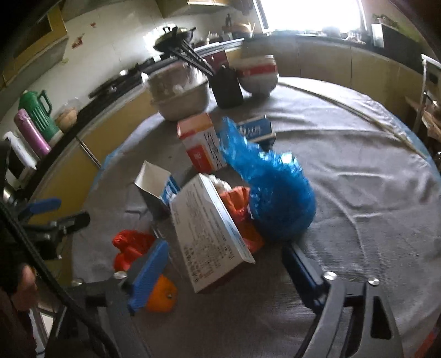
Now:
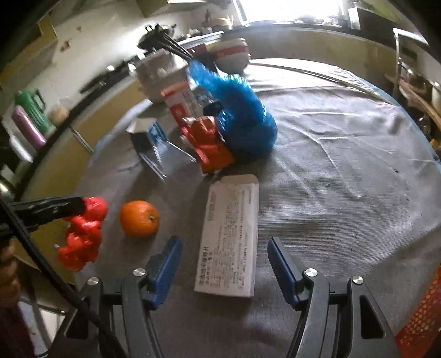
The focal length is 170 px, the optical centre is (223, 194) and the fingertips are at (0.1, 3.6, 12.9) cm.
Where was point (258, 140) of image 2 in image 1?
[294, 225]
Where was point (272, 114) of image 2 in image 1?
[309, 179]
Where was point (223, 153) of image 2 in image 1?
[251, 235]
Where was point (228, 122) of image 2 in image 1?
[263, 206]
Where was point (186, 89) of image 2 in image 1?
[208, 129]
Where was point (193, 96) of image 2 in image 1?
[216, 139]
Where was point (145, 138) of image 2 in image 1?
[158, 204]
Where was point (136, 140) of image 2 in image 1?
[147, 197]
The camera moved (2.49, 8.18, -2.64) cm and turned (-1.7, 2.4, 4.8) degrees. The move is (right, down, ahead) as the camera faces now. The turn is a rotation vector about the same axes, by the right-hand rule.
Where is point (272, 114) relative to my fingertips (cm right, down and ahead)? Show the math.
Match in image 1: (309, 179)
Lens distortion: too large to triangulate
Depth by eye ≈ 24.6 cm
Right of the camera ≈ 8.0 cm
Down from the camera ≈ -12.9 cm
From the fingertips = (right, down, depth) − fingertips = (8.0, -12.9, 24.6) − (0.1, 3.6, 12.9) = (7.9, -16.5, 11.7) cm
Between the fingers? no
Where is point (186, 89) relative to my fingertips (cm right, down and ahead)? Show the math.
Match in image 1: (208, 129)
Lens distortion: too large to triangulate
Depth by eye ≈ 23.3 cm
Right of the camera ≈ -6.0 cm
Down from the camera ≈ -17.1 cm
From the fingertips = (right, down, depth) − fingertips = (-6.0, -17.1, 23.3) − (0.1, 3.6, 12.9) = (-6.1, -20.7, 10.4) cm
Between the fingers? no
